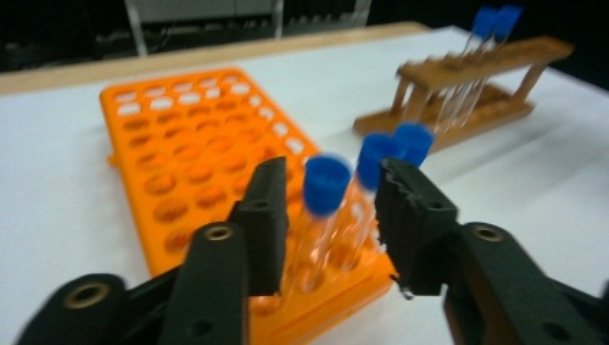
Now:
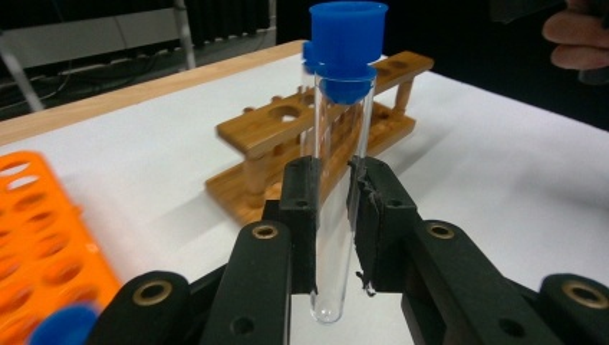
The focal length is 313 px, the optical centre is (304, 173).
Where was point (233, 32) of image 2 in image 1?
[319, 12]
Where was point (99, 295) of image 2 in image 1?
hidden
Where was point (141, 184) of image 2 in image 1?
[299, 114]
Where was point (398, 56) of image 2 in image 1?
[536, 39]
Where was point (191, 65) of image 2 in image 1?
[278, 38]
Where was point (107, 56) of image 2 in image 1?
[204, 22]
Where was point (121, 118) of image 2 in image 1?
[272, 63]
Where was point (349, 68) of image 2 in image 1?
moved
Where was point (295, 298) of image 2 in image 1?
hidden
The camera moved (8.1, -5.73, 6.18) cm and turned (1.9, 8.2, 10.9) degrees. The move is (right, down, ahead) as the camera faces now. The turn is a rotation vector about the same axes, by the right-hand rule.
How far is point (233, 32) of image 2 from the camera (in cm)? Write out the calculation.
Same point in image 1: (319, 12)
Lens distortion: small
Without the rotation = (319, 12) rotated by (-1.9, -8.2, -10.9) degrees = (245, 28)
Shift in x = 245 - 233 = 12 px
Pixels from centre = 245 - 304 = -59 px
Depth = (focal length · move right - pixels from centre · move ahead) / shift = (313 · 8.1 - (-59) · 6.18) / 12 = (2535.3 - (-364.62)) / 12 = 2899.92 / 12 = 241.7 cm
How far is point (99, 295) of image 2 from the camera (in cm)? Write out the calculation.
Same point in image 1: hidden, so can't triangulate
Estimated depth ≈ 15.2 cm
